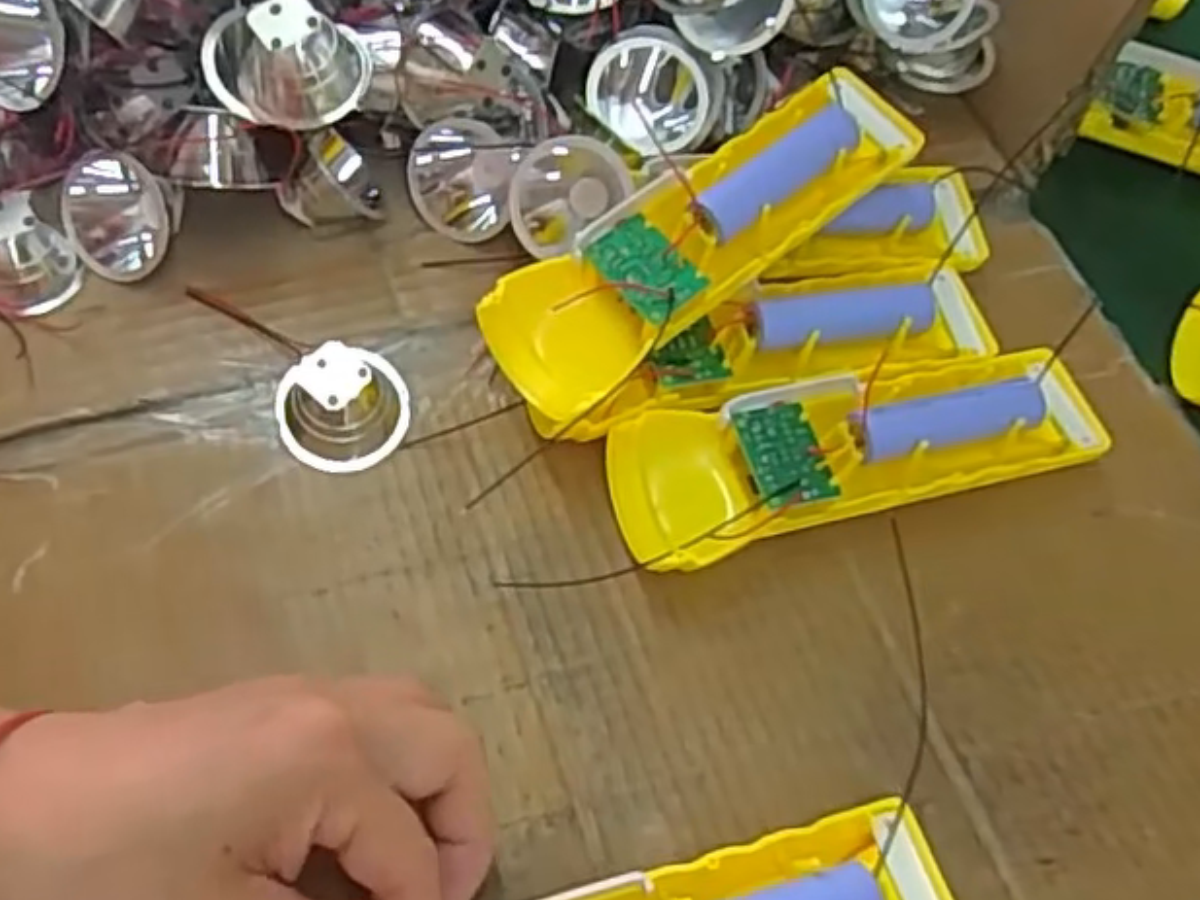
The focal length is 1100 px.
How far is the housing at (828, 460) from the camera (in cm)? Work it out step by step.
Opposite edges: (611, 507), (1082, 390)
Physical size ≈ 15.1 cm
Size in the image = √((1082 − 611)² + (507 − 390)²) = 485 px
Distance from the camera = focal length × physical size ÷ size in the image = 1100 × 15.1 ÷ 485 = 34.2 cm
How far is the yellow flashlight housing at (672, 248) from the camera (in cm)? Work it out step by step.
Opposite edges: (506, 378), (875, 90)
Physical size ≈ 15.1 cm
Size in the image = √((875 − 506)² + (378 − 90)²) = 468 px
Distance from the camera = focal length × physical size ÷ size in the image = 1100 × 15.1 ÷ 468 = 35.5 cm
